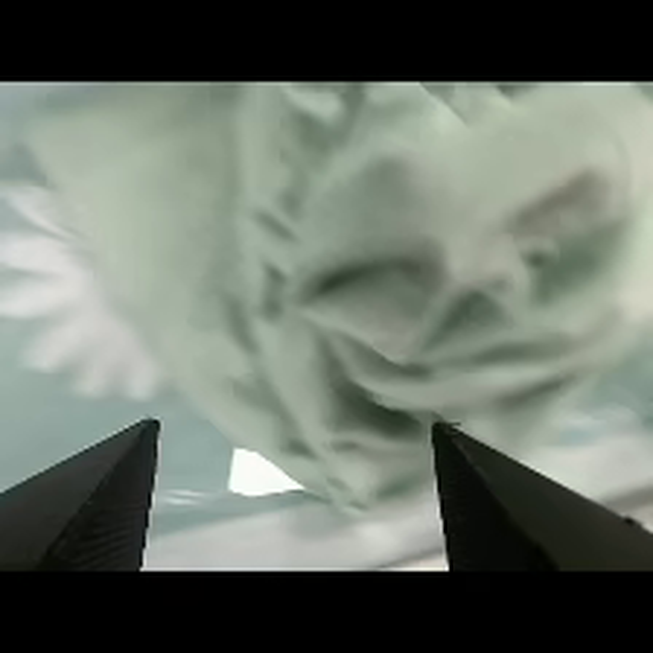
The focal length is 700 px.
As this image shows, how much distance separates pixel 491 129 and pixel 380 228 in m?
0.07

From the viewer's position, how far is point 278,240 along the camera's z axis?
0.976 feet

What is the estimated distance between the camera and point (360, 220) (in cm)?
30.4

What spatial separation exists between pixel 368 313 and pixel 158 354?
9.8 cm

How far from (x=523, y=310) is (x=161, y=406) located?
0.19 meters

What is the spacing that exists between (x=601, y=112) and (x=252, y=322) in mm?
205

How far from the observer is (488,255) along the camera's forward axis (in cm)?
33.9

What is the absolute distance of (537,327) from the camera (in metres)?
0.36

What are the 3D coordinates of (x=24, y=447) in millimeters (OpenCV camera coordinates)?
(-108, 43, 271)

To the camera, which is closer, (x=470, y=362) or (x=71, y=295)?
(x=71, y=295)

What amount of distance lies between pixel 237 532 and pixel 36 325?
134 millimetres

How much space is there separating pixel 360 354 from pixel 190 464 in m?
0.09

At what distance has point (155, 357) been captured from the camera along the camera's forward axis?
0.934 ft

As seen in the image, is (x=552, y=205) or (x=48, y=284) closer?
(x=48, y=284)

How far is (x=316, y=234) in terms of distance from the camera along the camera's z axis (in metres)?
0.30

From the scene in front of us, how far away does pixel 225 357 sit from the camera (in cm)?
29.7

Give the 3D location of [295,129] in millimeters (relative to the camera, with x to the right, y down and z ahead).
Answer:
(-4, -86, 288)

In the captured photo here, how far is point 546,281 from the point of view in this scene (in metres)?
0.37

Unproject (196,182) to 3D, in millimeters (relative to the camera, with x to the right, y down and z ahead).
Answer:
(-42, -61, 276)

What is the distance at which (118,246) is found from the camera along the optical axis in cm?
26.8
